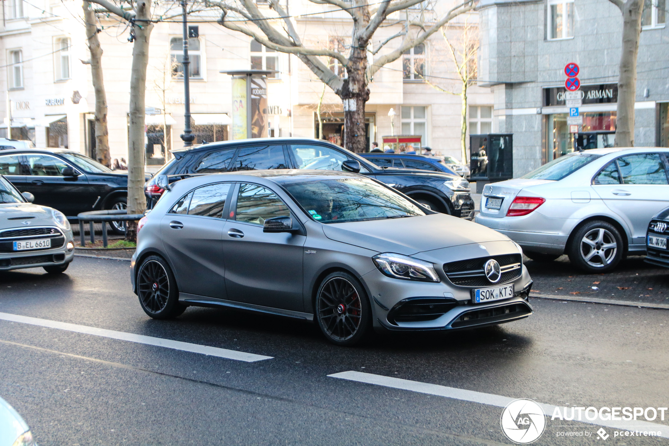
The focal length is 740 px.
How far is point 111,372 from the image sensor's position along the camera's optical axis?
5.73 m

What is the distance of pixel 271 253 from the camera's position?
669cm

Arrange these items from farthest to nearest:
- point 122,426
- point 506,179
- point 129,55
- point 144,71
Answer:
point 129,55 > point 506,179 > point 144,71 > point 122,426

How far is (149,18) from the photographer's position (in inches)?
604

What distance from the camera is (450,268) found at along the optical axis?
5.89m

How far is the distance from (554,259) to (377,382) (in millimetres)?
6960

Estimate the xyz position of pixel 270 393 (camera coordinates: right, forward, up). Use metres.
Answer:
(-0.44, 5.07, -1.17)

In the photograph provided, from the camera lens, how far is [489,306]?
236 inches

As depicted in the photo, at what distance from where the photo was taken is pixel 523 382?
5188 mm

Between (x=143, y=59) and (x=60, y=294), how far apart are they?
737 centimetres

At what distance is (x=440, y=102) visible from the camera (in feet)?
154

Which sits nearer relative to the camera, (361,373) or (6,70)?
(361,373)

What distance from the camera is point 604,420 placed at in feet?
14.4

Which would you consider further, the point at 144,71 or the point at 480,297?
the point at 144,71

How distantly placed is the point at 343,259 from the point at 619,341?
8.30 feet

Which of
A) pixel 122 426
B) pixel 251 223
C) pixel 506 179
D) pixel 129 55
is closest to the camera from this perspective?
pixel 122 426

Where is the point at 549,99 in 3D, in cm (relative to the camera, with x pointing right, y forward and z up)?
(779, 2678, 446)

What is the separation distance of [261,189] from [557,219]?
4.69 meters

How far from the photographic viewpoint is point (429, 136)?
46625 millimetres

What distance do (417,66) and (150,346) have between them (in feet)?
138

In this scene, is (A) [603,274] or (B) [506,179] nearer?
(A) [603,274]

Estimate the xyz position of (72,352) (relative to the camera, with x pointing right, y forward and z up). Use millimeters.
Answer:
(-2257, 6359, -1115)

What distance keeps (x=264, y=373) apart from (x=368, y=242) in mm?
1366
